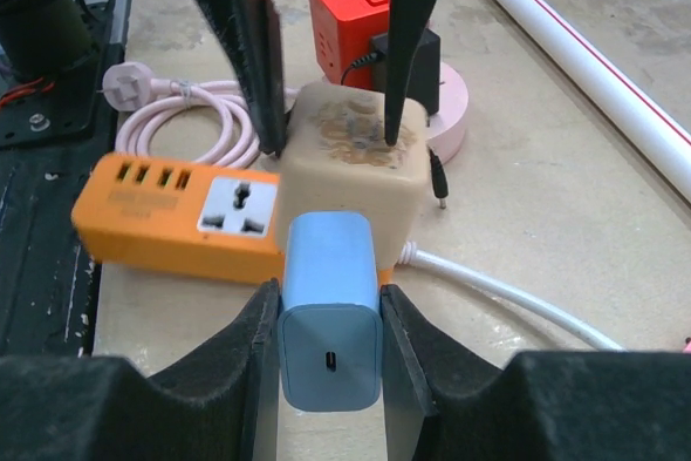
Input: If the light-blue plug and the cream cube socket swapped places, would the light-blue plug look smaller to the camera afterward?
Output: Yes.
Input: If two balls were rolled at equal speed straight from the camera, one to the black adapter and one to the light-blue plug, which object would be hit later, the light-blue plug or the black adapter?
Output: The black adapter.
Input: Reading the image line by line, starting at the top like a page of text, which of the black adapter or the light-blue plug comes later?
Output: The light-blue plug.
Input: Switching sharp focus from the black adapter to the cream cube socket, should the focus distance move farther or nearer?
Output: Nearer.
